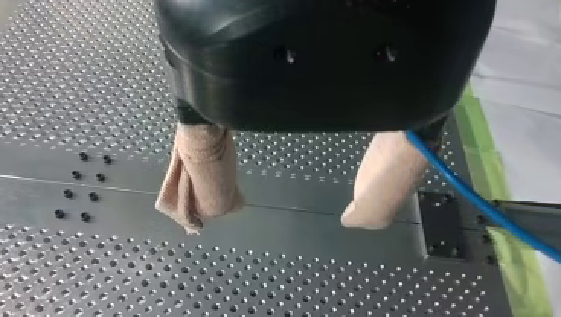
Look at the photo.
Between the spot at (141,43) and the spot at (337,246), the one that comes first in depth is the spot at (337,246).
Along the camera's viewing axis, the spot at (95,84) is 0.69 m out.
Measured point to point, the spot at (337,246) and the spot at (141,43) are 0.47 m apart.
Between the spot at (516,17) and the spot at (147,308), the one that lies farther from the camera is the spot at (516,17).
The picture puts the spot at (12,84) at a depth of 0.67 m.
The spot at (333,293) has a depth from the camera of 0.53 m.
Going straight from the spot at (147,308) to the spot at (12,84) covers 0.41 m.
